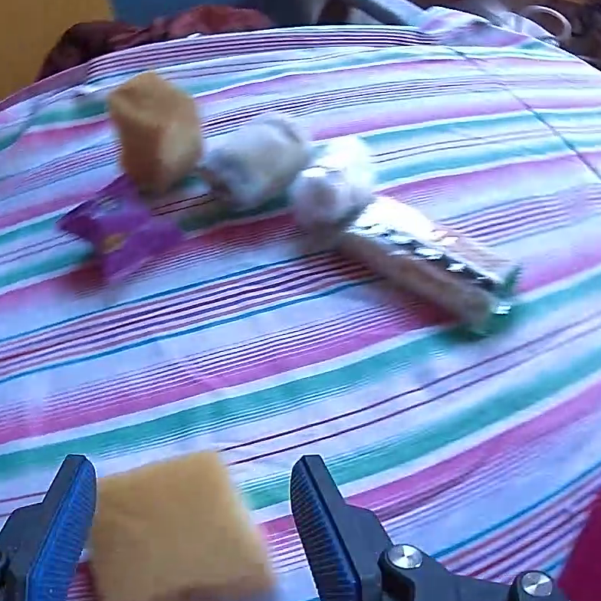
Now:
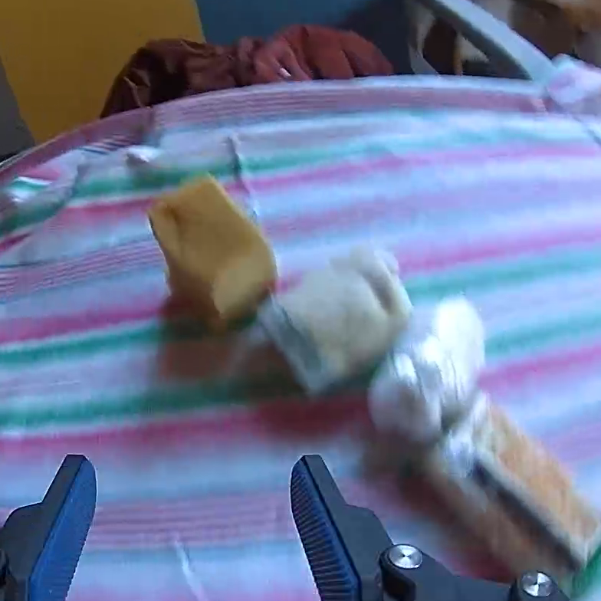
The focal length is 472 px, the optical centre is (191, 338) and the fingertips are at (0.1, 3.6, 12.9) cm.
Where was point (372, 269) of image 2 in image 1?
[283, 121]
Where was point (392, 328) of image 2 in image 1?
[302, 154]
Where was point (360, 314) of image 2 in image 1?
[277, 145]
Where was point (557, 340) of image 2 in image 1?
[436, 172]
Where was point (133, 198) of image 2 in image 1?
[81, 122]
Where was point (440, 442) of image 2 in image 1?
[353, 218]
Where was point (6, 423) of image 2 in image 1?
out of view
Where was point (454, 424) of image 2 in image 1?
[363, 209]
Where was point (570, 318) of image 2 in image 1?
[445, 159]
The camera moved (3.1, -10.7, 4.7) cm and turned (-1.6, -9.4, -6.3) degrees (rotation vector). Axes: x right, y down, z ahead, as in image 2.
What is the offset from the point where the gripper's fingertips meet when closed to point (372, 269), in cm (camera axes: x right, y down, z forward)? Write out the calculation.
Same point in image 1: (283, 121)
Lens distortion: too large to triangulate
Depth ≈ 21.8 cm
Right of the camera ≈ 8.9 cm
Down from the camera ≈ -3.4 cm
From the fingertips = (right, down, depth) − fingertips = (8.9, -3.4, 21.8) − (0.1, 3.6, 12.9) = (8.8, -7.0, 8.9) cm
Between the fingers? no
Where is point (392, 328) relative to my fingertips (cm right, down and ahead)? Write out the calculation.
Same point in image 1: (302, 154)
Lens distortion: too large to triangulate
Depth ≈ 21.1 cm
Right of the camera ≈ 9.6 cm
Down from the camera ≈ -0.5 cm
From the fingertips = (right, down, depth) − fingertips = (9.6, -0.5, 21.1) − (0.1, 3.6, 12.9) = (9.5, -4.1, 8.2) cm
Between the fingers? no
